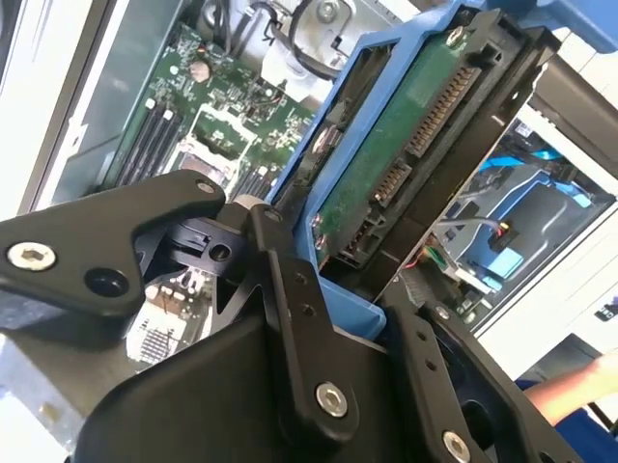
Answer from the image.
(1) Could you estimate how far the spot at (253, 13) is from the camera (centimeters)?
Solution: The spot at (253, 13) lies at roughly 40.5 centimeters from the camera.
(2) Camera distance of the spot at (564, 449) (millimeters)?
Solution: Seen from the camera, the spot at (564, 449) lies at a depth of 84 millimeters.
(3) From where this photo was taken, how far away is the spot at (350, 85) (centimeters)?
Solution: The camera sees the spot at (350, 85) at a depth of 16.8 centimeters.
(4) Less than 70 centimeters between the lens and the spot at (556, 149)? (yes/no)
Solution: yes
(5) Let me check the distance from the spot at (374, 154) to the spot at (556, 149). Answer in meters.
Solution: The actual distance between the spot at (374, 154) and the spot at (556, 149) is close to 0.253 meters.
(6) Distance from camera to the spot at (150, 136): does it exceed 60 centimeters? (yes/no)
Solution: no
